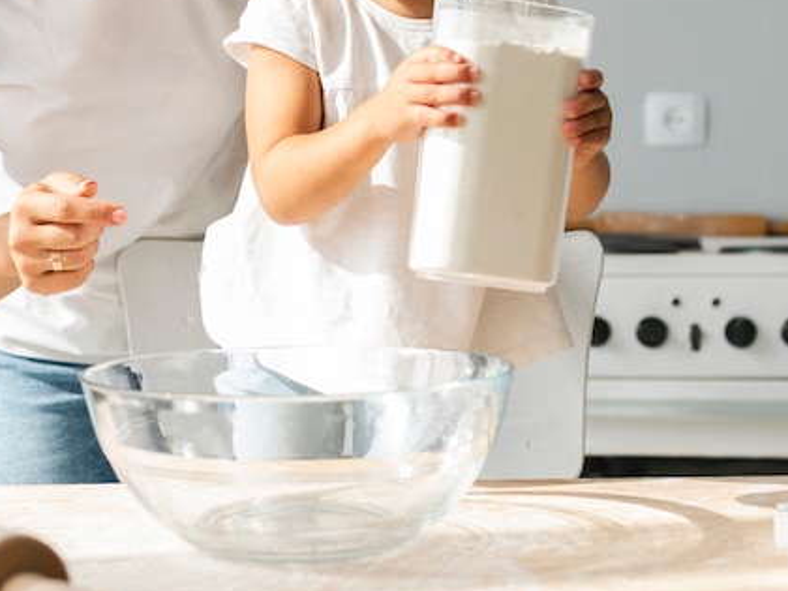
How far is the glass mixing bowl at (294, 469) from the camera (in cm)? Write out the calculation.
Edges: (82, 385), (509, 385)
Physical size ≈ 19.8 cm
Size in the image = 509 − 82 = 427 px
Focal length ≈ 1610 px
Depth = focal length × physical size ÷ size in the image = 1610 × 19.8 ÷ 427 = 74.7 cm
